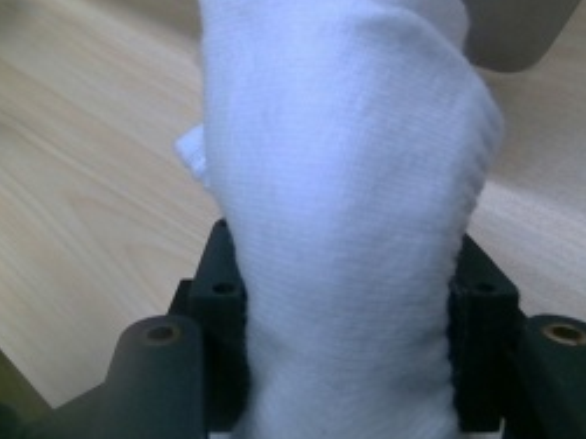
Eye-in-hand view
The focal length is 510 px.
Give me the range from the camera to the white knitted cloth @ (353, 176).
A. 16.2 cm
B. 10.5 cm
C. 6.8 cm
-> C. 6.8 cm
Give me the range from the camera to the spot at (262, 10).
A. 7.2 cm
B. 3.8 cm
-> A. 7.2 cm
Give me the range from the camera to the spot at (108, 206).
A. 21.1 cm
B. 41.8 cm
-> A. 21.1 cm
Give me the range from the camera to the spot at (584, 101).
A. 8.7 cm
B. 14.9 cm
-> B. 14.9 cm
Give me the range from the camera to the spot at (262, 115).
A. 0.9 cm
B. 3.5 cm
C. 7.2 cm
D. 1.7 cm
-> C. 7.2 cm
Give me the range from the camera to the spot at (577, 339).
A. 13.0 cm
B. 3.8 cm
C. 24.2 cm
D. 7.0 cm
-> D. 7.0 cm
